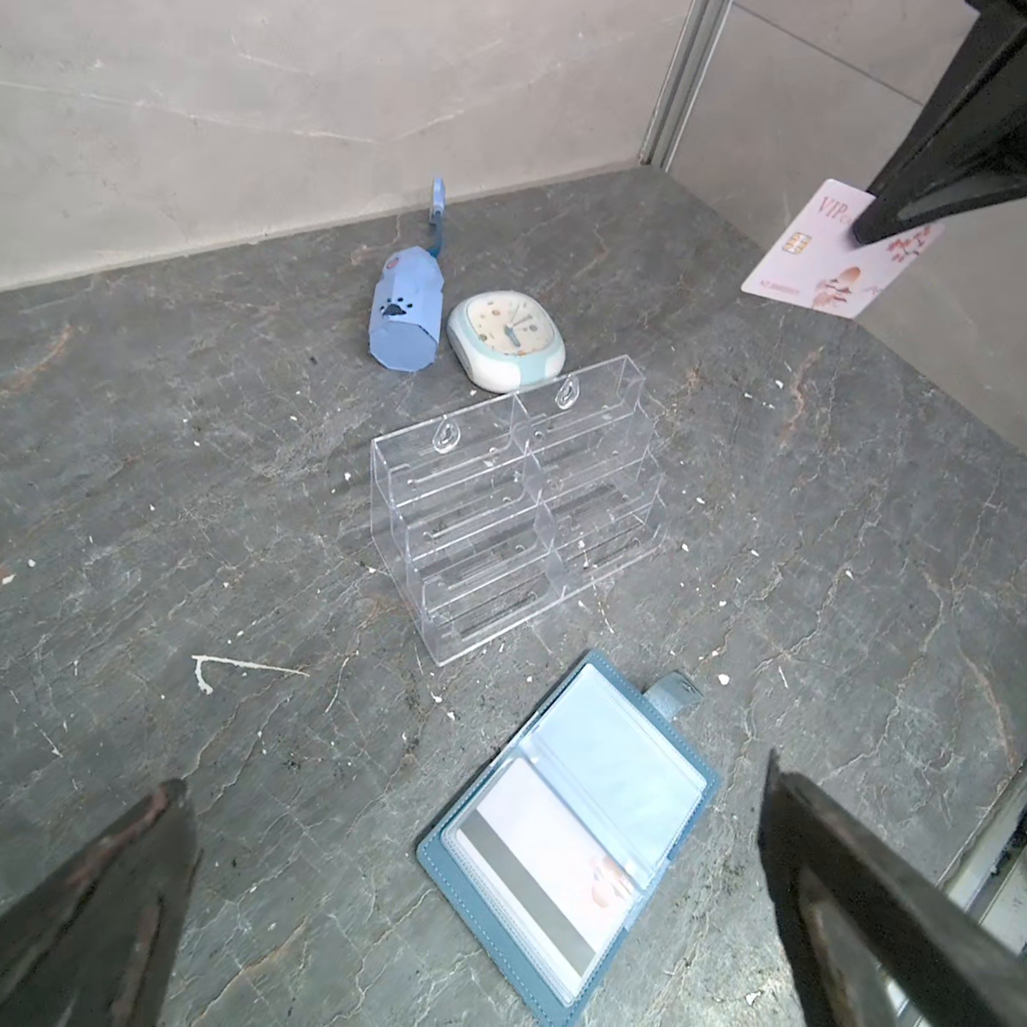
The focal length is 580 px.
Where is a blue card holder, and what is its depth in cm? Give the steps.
Pixel: (555, 843)
Endpoints: (484, 946), (675, 730)
Apparent size = √((675 - 484)² + (946 - 730)²) = 288 px
Actual size ≈ 15.6 cm
Distance = focal length × actual size / apparent size = 580 × 15.6 / 288 = 31.4 cm
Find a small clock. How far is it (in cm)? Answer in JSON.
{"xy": [504, 333], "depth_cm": 51.9}
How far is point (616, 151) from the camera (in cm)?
82.0
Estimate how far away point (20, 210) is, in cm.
48.2
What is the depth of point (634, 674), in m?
0.385
